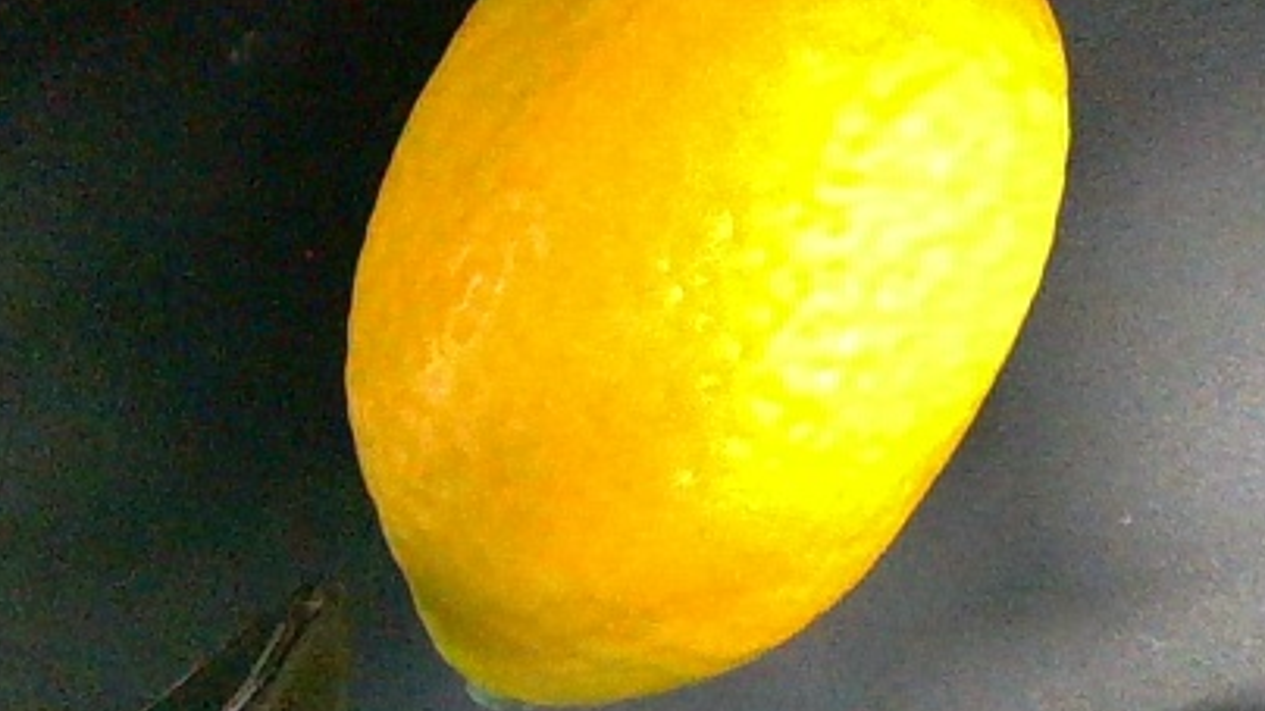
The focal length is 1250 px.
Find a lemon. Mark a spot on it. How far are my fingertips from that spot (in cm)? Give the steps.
Where the fingertips would meet: pixel (837, 633), depth ≈ 10.0 cm
Lemon: pixel (715, 220), depth ≈ 8.7 cm
Forward = object depth − fingertip depth = 8.7 − 10.0 = -1.3 cm
Right of the fingertips ≈ -1.0 cm
Down from the fingertips ≈ -3.2 cm
Straight-line distance = √(forward² + right² + down²) = √((-1.3)² + (-1.0)² + (-3.2)²) = 3.6 cm
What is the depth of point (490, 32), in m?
0.099
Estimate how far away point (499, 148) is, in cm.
9.2
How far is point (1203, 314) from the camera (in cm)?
14.2
